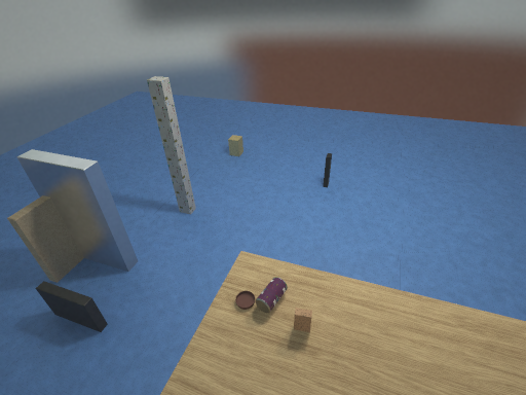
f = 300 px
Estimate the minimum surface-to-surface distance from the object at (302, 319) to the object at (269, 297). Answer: 85 millimeters
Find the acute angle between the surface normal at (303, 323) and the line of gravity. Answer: 90 degrees
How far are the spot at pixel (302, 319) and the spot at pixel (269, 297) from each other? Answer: 140 millimeters
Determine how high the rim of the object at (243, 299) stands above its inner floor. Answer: 11 millimeters
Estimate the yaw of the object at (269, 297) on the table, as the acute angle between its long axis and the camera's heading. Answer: 36 degrees
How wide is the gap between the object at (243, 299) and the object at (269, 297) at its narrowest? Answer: 13 millimeters
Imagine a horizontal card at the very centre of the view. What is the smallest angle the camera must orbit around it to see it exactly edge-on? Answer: 36 degrees
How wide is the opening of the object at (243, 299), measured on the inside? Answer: 70 millimeters
